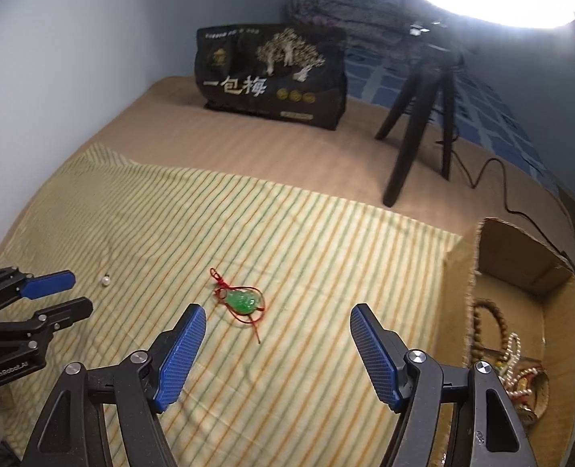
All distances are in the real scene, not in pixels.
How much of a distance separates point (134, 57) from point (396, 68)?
2.449 ft

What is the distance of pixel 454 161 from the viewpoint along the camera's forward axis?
0.975 ft

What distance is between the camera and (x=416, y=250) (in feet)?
0.674

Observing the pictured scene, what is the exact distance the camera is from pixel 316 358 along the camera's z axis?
0.509 ft

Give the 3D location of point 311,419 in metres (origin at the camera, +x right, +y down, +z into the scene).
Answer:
(0.017, 0.122, 0.129)

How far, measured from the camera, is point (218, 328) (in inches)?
6.58

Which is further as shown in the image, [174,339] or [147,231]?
[147,231]

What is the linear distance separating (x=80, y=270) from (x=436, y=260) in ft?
1.169

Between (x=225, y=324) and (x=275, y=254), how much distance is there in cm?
7.0

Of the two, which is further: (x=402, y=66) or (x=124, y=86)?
(x=402, y=66)

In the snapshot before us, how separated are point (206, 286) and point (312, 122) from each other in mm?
261

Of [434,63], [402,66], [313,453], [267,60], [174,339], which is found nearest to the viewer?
[174,339]

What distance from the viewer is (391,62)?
2.147ft

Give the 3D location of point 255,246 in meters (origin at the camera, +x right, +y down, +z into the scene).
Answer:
(-0.027, 0.011, 0.209)

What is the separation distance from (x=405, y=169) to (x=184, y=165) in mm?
253

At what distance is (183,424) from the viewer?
0.122m

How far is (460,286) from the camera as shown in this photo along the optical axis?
0.449 ft

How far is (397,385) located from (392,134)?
1.164ft

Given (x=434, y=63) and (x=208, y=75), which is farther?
(x=208, y=75)

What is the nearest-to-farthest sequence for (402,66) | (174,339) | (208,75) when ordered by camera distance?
(174,339)
(208,75)
(402,66)

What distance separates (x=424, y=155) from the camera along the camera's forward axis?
11.81 inches

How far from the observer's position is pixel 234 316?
16.7cm

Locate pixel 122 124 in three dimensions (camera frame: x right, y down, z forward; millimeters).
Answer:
(-315, -216, 366)
